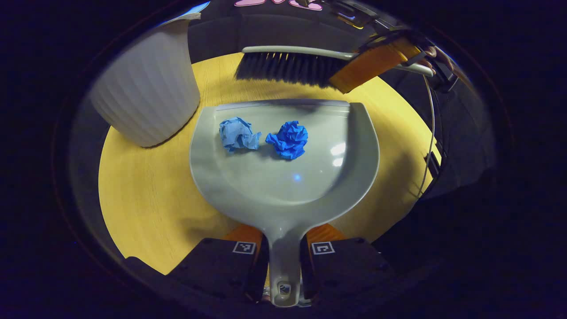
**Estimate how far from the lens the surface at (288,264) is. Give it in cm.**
8.5 centimetres

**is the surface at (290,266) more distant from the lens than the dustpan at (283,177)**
no

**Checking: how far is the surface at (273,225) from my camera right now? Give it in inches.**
4.2 inches

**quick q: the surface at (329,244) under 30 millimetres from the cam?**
no

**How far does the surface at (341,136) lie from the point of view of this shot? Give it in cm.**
15.7 centimetres

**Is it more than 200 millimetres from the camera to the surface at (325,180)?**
no

